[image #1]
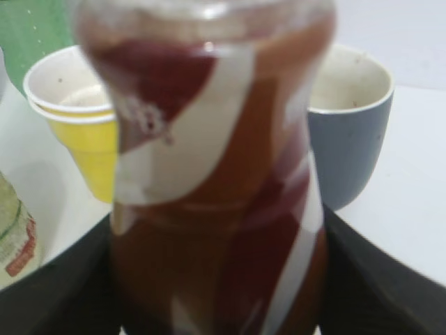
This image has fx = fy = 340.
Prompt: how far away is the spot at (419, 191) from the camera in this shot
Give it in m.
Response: 0.230 m

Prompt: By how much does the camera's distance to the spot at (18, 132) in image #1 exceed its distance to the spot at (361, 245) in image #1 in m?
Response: 0.188 m

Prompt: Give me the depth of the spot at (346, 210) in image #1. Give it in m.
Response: 0.218 m

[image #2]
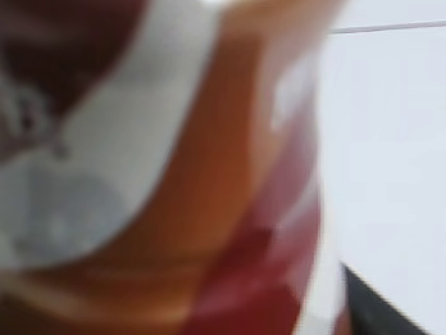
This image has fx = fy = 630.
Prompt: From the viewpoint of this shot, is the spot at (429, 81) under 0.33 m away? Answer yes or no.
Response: no

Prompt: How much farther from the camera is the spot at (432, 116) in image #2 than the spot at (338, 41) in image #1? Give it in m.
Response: 0.205 m

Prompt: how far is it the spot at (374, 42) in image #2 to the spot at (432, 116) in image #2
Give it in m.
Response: 0.075 m

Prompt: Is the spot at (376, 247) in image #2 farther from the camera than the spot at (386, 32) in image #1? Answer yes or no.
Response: yes

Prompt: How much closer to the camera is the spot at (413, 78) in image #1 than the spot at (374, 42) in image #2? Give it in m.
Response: 0.214 m

